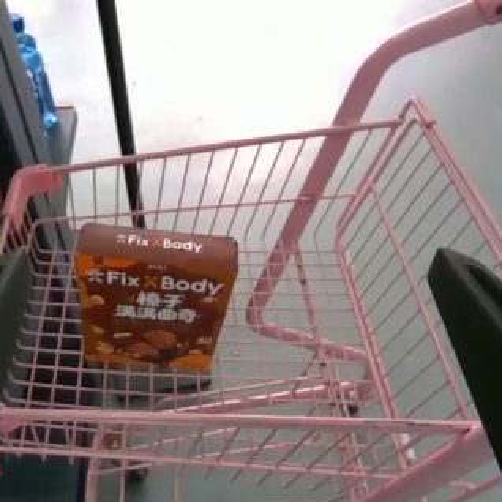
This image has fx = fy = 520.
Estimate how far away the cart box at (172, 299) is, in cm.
46.4
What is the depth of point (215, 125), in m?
1.952
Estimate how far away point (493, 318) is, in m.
0.097
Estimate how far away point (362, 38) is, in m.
2.368
